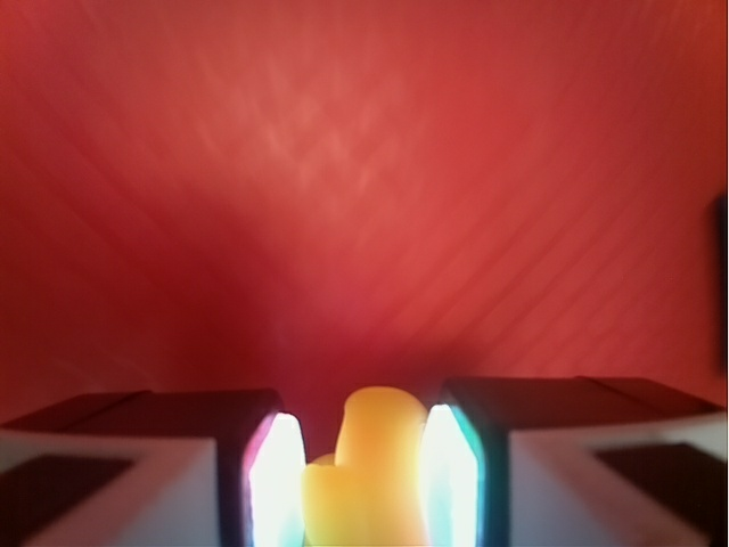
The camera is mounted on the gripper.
### Give me the range from the camera to pixel 622,302. Answer in mm.
~106 mm

### depth of pixel 703,251
Answer in mm.
~110 mm

### Which is nearer to the camera, would you say: pixel 172,178 or pixel 493,361?
pixel 172,178

